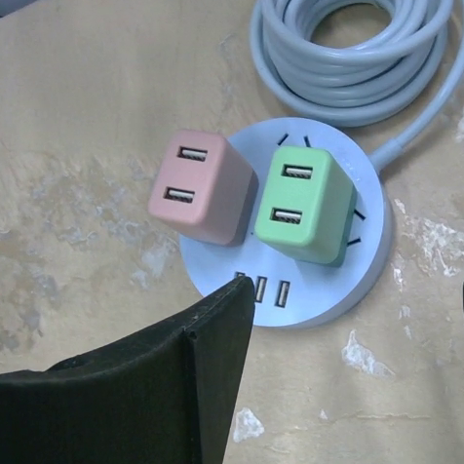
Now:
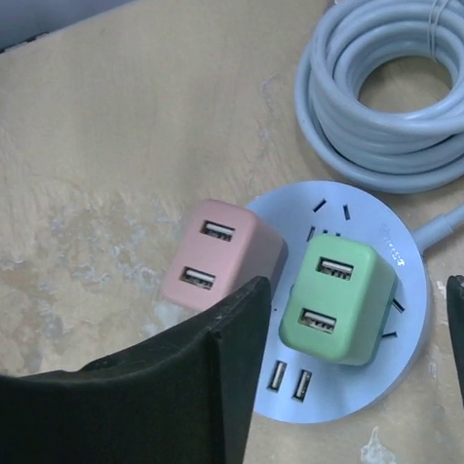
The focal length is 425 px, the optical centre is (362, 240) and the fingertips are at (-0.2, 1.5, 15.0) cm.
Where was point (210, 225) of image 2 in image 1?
[185, 151]
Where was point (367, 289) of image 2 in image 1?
[326, 187]
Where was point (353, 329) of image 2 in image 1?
[317, 220]
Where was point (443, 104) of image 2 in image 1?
[386, 33]
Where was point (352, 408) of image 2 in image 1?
[326, 307]
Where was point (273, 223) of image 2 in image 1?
[242, 154]
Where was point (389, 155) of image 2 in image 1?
[342, 87]
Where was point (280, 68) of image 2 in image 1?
[235, 27]
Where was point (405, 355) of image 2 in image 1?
[369, 256]
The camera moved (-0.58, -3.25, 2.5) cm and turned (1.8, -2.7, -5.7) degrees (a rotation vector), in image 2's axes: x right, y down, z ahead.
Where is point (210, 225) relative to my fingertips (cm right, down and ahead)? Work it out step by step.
Same point in image 1: (185, 151)
Lens distortion: small
With the camera's turn undone = (185, 151) rotated by (-1.8, 2.7, 5.7) degrees = (218, 151)
Parallax in y = 151 - 225 = -74 px
Pixels from centre = 151 - 240 = -89 px
Depth = (focal length * move down - pixels from centre * move ahead) / parallax = (425 * (-3.25) - (-89) * 2.5) / (-74) = (-1381.25 - (-222.5)) / (-74) = -1158.75 / (-74) = 15.7 cm
Right of the camera = (x - centre x) * depth / focal length = (210 - 362) * 15.7 / 425 = -5.6 cm
Down from the camera = (y - centre y) * depth / focal length = (225 - 240) * 15.7 / 425 = -0.6 cm
Offset = (right, down, depth) - fingertips = (-5.6, -0.6, 15.7) - (-0.2, 1.5, 15.0) = (-5.4, -2.1, 0.7) cm
Would the fingertips close on that exact spot? no
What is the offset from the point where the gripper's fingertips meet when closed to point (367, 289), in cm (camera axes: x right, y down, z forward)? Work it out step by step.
Same point in image 1: (326, 187)
Lens distortion: small
With the camera's turn undone = (326, 187) rotated by (-1.8, 2.7, 5.7) degrees = (351, 198)
Parallax in y = 198 - 289 = -91 px
Pixels from centre = 198 - 240 = -42 px
Depth = (focal length * move down - pixels from centre * move ahead) / parallax = (425 * (-3.25) - (-42) * 2.5) / (-91) = (-1381.25 - (-105)) / (-91) = -1276.25 / (-91) = 14.0 cm
Right of the camera = (x - centre x) * depth / focal length = (367 - 362) * 14.0 / 425 = 0.2 cm
Down from the camera = (y - centre y) * depth / focal length = (289 - 240) * 14.0 / 425 = 1.6 cm
Offset = (right, down, depth) - fingertips = (0.2, 1.6, 14.0) - (-0.2, 1.5, 15.0) = (0.4, 0.1, -1.0) cm
Would the fingertips close on that exact spot? yes
